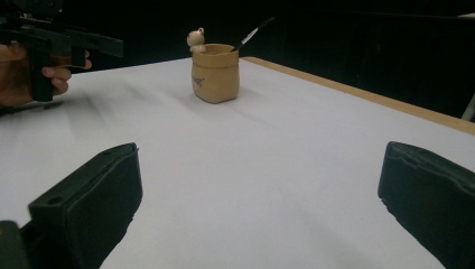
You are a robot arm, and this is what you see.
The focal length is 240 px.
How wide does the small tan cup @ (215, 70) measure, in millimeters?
About 73 millimeters
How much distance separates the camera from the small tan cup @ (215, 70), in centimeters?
About 36.2 centimeters
